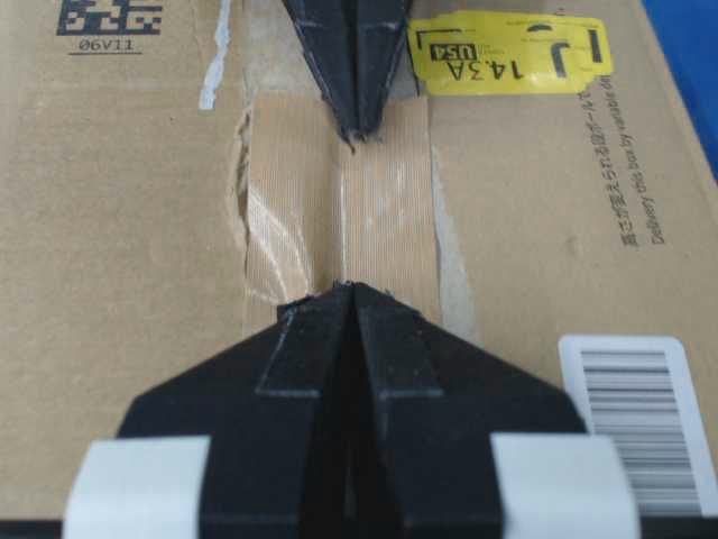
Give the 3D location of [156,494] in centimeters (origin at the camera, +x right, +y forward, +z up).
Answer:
(-2.2, 7.9, -2.3)

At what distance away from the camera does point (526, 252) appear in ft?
0.616

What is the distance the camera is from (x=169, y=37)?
8.50 inches

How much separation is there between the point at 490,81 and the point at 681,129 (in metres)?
0.057

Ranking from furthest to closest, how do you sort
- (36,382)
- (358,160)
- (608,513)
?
(358,160)
(36,382)
(608,513)

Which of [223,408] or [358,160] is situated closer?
[223,408]

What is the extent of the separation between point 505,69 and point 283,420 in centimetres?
15.7

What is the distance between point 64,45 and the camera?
8.45 inches

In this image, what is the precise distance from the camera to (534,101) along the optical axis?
8.29 inches

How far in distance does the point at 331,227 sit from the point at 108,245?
5.7cm

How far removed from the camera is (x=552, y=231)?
191 mm

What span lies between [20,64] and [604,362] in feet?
0.593

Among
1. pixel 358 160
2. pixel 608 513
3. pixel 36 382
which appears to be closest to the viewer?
pixel 608 513

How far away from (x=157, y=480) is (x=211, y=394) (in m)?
0.020

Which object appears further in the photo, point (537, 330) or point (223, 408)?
point (537, 330)

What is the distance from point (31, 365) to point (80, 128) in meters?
0.070

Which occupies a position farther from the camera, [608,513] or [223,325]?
[223,325]

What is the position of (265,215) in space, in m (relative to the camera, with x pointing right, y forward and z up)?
(-0.023, 0.185, 0.017)

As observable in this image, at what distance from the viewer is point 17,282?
180 mm

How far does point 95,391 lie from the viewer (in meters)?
0.166

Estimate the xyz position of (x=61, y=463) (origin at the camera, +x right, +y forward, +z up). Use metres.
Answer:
(-0.064, 0.158, -0.040)

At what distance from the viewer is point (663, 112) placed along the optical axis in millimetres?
213

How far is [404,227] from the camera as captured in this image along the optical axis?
18.8cm
